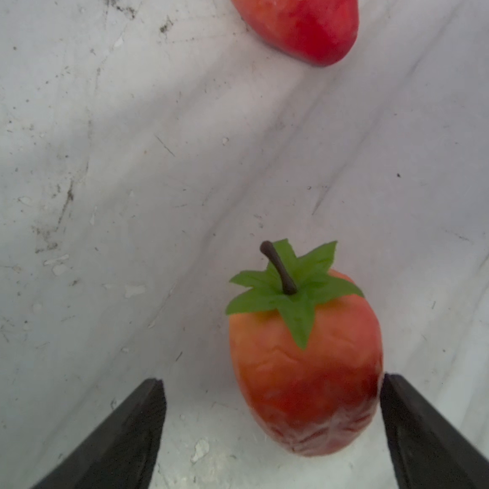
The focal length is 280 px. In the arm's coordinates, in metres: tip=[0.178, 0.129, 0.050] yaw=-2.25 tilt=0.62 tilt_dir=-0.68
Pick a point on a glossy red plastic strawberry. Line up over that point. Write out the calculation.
Glossy red plastic strawberry: at (305, 18)
Going straight down, the gripper lands at: (268, 390)
Error right in the image ~ 0.017 m
Error up in the image ~ 0.144 m
Image right, in the arm's axes = (cos(yaw), sin(yaw)) = (cos(-2.25), sin(-2.25)) = (-0.628, -0.778)
Image up, in the arm's axes = (-sin(yaw), cos(yaw)) = (0.778, -0.628)
Move = error right * image right + error up * image up = 0.017 * (-0.628, -0.778) + 0.144 * (0.778, -0.628) = (0.101, -0.104) m
Target = tip + move = (0.178, 0.129) + (0.101, -0.104) = (0.279, 0.025) m
Distance to move = sqrt(0.101**2 + (-0.104)**2) = 0.145 m
Lined up before the move (within 0.02 m)? 0.145 >= 0.02, so no
